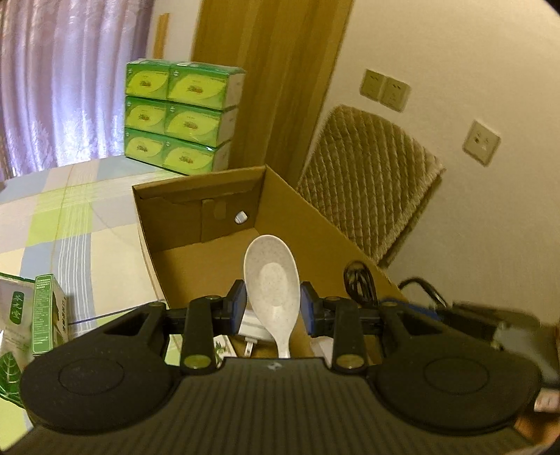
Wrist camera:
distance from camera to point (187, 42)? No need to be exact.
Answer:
540 mm
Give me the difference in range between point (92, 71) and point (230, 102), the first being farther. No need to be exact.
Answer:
429 mm
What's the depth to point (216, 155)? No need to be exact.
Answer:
533 mm
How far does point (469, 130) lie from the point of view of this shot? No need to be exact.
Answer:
497 mm
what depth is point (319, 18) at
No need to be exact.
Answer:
622 mm
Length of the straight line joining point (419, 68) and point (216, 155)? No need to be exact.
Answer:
605 mm
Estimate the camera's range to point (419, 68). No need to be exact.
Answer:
554 mm
